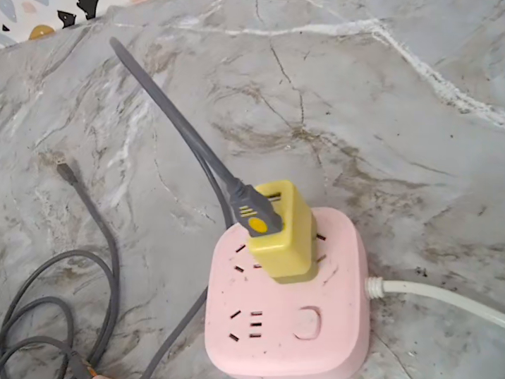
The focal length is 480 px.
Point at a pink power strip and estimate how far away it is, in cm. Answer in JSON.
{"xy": [283, 332], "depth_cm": 27.2}
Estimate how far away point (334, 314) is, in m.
0.26
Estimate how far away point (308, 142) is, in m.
0.36
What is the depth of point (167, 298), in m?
0.36
